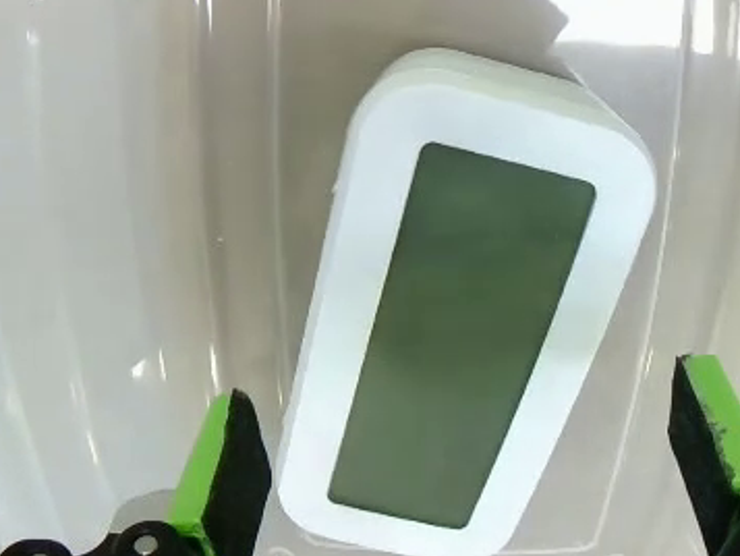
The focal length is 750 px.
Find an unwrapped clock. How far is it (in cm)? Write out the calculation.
Pixel: (465, 318)
Endpoints: (318, 276), (598, 346)
Apparent size = sqrt((598 - 318)**2 + (346 - 276)**2) = 289 px
Actual size ~ 7.1 cm
Depth = focal length * actual size / apparent size = 750 * 7.1 / 289 = 18.4 cm
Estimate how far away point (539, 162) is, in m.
0.165
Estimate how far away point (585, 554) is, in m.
0.269
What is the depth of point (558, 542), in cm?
26.7
